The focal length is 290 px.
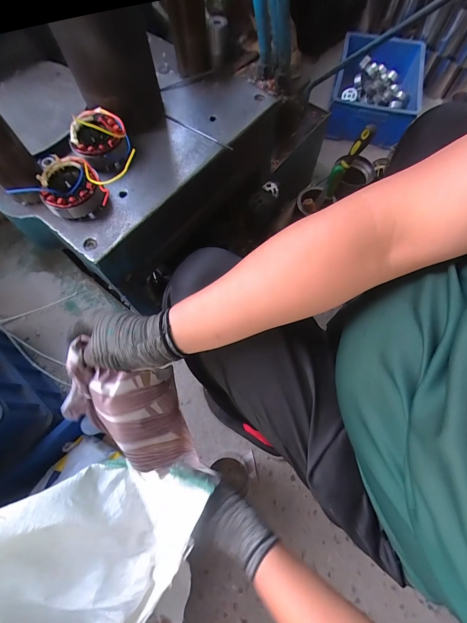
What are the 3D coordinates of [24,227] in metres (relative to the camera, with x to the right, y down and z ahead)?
(-0.350, -0.141, 0.486)

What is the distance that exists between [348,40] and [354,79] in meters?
0.18

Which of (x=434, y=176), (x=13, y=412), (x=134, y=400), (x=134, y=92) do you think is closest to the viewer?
(x=434, y=176)

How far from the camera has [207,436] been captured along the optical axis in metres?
0.74

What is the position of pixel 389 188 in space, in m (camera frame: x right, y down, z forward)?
(0.138, -0.109, 0.258)

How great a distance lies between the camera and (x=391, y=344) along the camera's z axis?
27.6cm

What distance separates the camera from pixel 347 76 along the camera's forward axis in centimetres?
97.0

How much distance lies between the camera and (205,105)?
553 mm

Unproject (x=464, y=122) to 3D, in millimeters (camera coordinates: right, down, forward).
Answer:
(399, -326, 501)

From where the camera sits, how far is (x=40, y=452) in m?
0.63

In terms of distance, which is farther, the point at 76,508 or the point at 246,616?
the point at 246,616

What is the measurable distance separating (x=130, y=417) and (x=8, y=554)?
0.708 ft

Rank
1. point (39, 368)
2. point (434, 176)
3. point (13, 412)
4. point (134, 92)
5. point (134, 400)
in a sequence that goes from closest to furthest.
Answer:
point (434, 176) → point (134, 400) → point (134, 92) → point (13, 412) → point (39, 368)

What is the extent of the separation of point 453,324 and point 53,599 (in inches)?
21.86

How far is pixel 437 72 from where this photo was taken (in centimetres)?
110.1

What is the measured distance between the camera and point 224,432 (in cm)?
74.9

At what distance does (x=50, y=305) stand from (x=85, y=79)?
0.65 meters

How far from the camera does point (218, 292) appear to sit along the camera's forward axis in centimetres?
31.5

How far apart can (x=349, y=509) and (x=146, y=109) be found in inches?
26.75

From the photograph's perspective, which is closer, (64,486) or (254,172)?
(64,486)

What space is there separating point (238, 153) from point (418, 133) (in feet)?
1.03

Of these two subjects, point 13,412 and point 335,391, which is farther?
point 13,412

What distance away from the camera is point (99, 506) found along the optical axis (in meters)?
0.39
